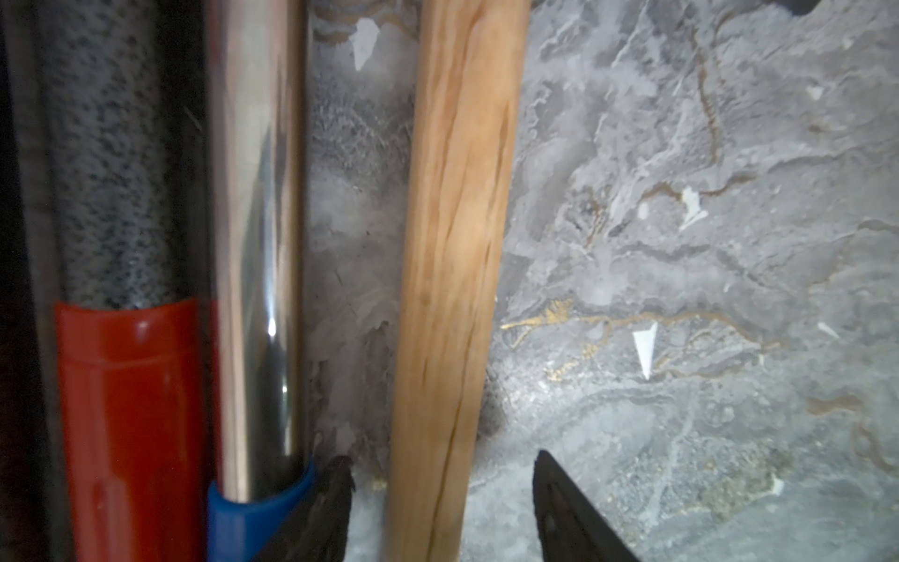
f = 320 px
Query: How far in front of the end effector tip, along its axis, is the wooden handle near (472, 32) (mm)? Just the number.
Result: 21
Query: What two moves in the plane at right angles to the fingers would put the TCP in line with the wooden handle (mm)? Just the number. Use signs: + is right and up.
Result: [+6, +103]
